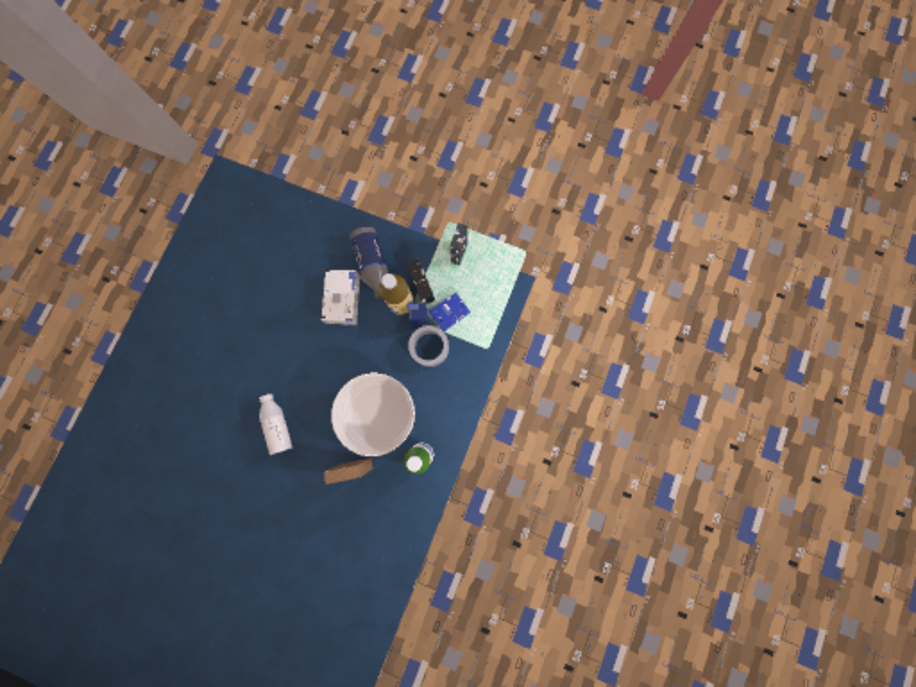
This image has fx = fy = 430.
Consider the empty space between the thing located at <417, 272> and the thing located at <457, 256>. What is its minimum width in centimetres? 8
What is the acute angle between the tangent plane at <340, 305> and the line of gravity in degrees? 90
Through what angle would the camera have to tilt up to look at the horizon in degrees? 82
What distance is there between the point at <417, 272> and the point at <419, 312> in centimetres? 12
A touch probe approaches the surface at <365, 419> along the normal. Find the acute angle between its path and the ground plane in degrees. 90
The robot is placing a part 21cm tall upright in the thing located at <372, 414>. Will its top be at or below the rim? no
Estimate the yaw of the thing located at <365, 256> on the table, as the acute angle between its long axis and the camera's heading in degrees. 14
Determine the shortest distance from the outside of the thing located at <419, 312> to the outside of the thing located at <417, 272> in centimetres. 2
